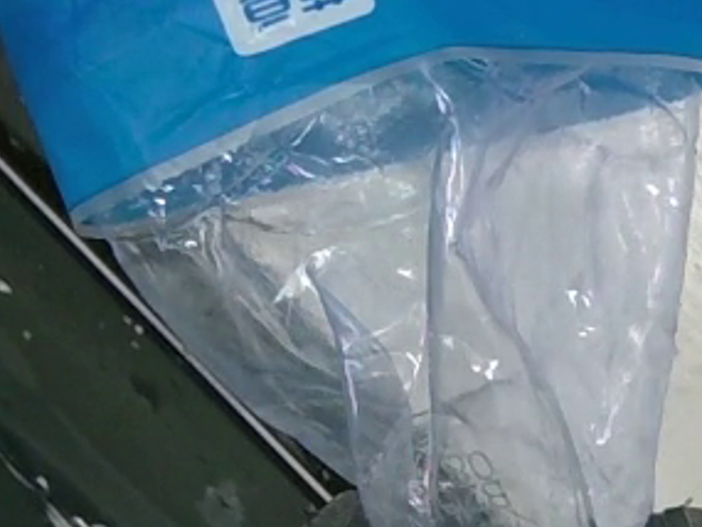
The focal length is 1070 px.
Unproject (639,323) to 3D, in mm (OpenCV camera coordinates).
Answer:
(36, 7, 131)

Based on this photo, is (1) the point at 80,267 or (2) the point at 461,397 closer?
(2) the point at 461,397

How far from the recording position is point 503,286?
121 mm

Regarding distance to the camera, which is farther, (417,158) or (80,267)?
(80,267)

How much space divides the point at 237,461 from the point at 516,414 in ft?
0.781

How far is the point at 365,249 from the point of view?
118 mm

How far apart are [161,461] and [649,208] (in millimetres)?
249

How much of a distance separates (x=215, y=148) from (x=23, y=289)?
0.267 metres

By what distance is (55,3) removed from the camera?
0.384 ft

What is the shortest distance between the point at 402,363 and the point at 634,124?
0.042 meters

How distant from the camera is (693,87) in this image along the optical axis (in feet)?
0.446

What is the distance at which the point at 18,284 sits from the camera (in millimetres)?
365

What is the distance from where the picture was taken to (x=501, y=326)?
0.397 feet

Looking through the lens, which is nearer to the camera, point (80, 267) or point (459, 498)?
point (459, 498)

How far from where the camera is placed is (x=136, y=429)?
354 mm

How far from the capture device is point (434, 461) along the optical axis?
0.121 metres

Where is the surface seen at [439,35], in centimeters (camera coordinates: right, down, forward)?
(1.0, -2.3, 11.4)

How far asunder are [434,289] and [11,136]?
0.282 metres

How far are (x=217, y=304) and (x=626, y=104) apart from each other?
54 mm

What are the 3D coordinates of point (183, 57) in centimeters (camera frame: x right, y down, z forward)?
(-1.6, -2.0, 11.4)

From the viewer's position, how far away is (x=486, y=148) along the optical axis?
0.393 feet
